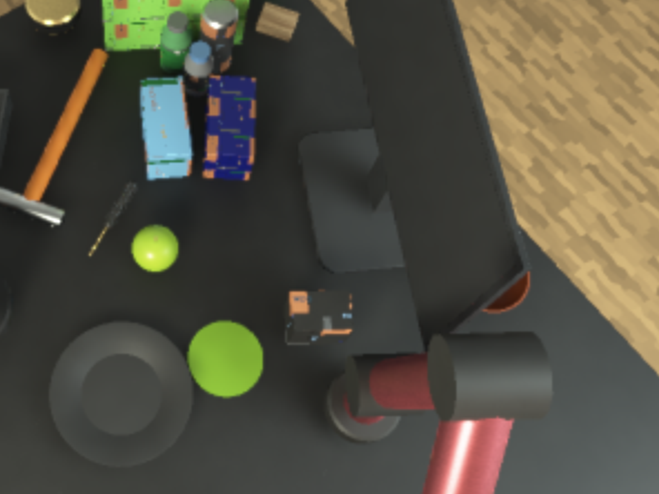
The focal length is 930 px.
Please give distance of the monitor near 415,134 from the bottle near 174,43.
They're about 1.3 ft apart.
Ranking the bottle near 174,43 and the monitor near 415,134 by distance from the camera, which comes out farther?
The more distant is the bottle.
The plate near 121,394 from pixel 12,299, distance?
Just about 0.6 ft.
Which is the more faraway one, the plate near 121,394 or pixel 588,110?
Pixel 588,110, by depth.
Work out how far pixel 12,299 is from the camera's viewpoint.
It's about 4.0 ft away.
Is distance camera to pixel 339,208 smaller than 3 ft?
No
